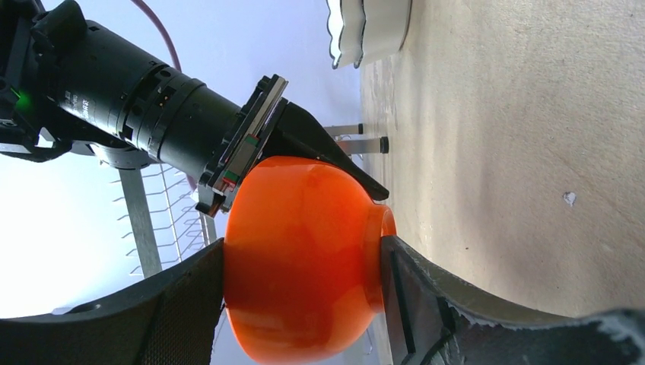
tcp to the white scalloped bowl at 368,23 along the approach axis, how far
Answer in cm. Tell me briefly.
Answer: 21.6 cm more.
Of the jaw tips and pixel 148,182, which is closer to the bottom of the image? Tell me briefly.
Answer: The jaw tips are closer to the bottom edge than pixel 148,182.
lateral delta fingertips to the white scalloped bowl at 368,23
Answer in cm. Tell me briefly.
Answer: 4.4 cm to the right or so.
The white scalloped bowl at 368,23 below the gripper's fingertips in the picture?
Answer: No.
